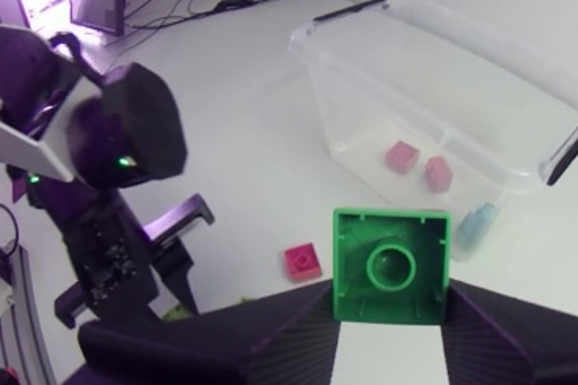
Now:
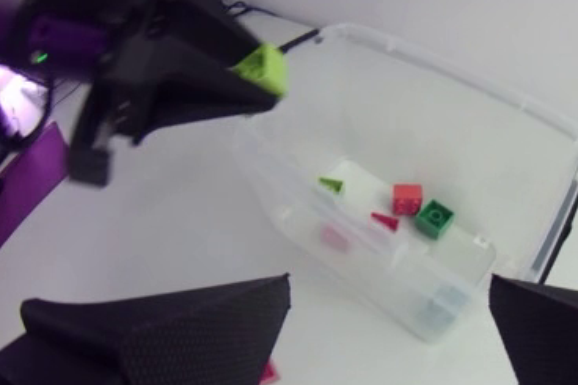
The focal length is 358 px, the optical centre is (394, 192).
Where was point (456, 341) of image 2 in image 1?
[480, 264]
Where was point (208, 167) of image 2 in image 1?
[273, 110]
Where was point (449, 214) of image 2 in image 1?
hidden
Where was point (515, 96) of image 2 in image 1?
[542, 58]
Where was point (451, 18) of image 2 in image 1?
[496, 7]
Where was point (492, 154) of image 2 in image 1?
[521, 107]
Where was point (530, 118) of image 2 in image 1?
[552, 76]
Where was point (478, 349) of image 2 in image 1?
[499, 274]
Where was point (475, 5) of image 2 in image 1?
out of view
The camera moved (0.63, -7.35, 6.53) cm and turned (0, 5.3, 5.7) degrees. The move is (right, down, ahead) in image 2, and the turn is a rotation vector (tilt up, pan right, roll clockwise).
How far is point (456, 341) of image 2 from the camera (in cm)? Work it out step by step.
Match in image 1: (480, 264)
Lens distortion: too large to triangulate
Estimated depth ≈ 32.2 cm
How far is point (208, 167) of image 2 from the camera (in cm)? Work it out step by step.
Match in image 1: (273, 110)
Lens distortion: too large to triangulate
Estimated depth ≈ 44.4 cm
